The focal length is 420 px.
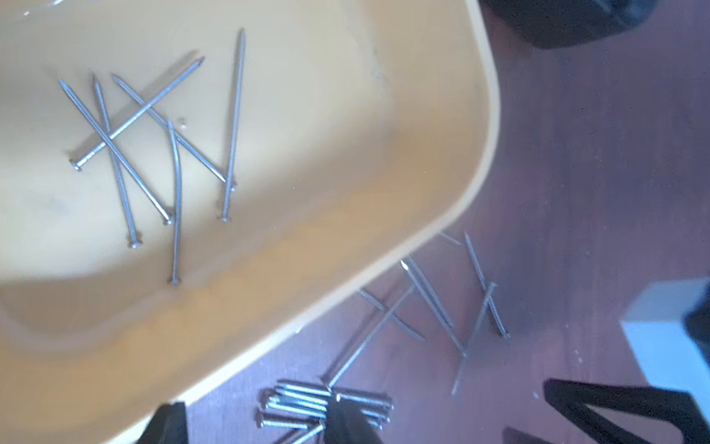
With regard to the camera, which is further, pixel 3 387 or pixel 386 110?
pixel 386 110

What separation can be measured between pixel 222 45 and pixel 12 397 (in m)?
0.16

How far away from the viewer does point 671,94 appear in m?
0.37

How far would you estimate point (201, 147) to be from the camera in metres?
0.19

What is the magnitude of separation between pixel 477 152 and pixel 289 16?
10.9cm

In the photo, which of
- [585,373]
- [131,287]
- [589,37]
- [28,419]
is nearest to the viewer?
[28,419]

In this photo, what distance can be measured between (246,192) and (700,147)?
0.37 meters

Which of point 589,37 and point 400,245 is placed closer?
point 400,245

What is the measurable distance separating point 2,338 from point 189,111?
0.12m

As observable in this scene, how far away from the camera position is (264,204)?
21.2 centimetres

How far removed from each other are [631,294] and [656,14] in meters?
0.19

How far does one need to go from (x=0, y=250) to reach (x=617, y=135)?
15.42 inches

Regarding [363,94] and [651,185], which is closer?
[363,94]

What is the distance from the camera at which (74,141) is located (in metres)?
0.16

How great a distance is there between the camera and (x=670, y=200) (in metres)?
0.39

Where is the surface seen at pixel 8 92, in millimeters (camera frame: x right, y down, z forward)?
(-145, -50, 146)

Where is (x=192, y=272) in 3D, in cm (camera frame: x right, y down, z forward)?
(-8.0, 2.3, 19.7)

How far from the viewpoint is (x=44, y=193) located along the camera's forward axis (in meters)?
0.16

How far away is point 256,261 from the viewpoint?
204mm

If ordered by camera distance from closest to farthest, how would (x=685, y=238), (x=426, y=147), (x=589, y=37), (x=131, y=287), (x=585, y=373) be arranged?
(x=131, y=287)
(x=426, y=147)
(x=589, y=37)
(x=585, y=373)
(x=685, y=238)

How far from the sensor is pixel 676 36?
0.37 meters

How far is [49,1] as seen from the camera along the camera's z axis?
14.7 cm

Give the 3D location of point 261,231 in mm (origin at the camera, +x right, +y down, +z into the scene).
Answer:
(-49, 5, 212)
